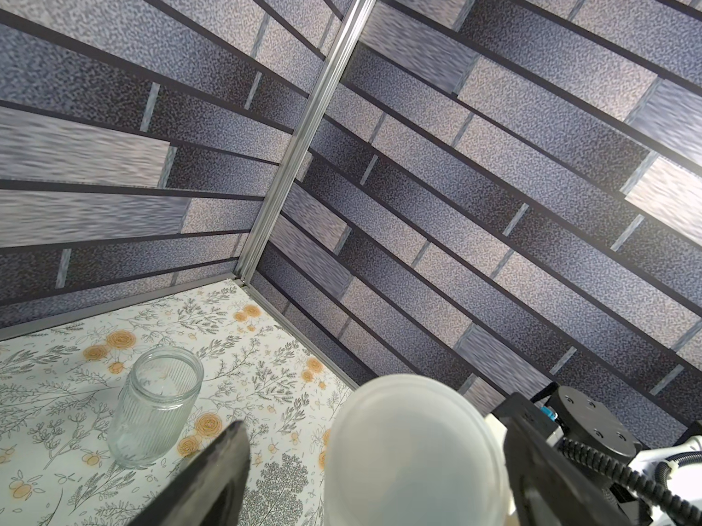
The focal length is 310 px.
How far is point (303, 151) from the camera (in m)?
0.775
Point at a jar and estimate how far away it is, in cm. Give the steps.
Position in the image: (164, 381)
Endpoints: (121, 393), (185, 422)
Size in the image = sqrt((185 - 121)^2 + (422 - 393)^2) = 70 px
Actual size ≈ 7.8 cm
Distance from the camera = focal length * actual size / size in the image = 310 * 7.8 / 70 = 34.5 cm
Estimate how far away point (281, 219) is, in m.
0.840
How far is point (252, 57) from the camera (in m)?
0.556
